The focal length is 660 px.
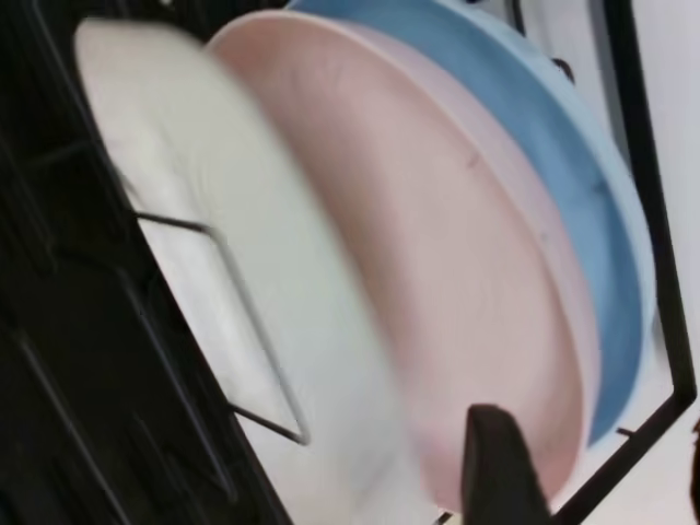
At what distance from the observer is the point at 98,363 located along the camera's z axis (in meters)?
0.306

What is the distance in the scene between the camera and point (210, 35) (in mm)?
326

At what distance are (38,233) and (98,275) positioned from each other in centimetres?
3.1

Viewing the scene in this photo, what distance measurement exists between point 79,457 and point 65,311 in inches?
2.67

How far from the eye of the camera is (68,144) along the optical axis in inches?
11.39

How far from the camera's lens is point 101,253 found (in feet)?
0.991

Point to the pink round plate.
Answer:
(470, 273)

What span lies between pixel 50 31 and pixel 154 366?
0.509 feet

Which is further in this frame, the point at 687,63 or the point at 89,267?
the point at 687,63

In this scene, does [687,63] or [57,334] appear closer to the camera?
[57,334]

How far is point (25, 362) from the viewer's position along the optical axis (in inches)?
11.29

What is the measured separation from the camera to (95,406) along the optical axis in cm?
30.7

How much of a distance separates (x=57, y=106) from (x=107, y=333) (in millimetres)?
101

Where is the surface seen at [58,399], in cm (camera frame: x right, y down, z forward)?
(-12.4, 5.2, 29.7)

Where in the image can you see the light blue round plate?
[569, 186]

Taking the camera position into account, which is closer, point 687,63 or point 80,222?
point 80,222

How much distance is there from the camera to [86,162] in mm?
295

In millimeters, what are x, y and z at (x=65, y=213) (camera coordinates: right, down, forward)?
(-119, -30, 291)

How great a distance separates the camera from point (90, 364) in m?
0.304
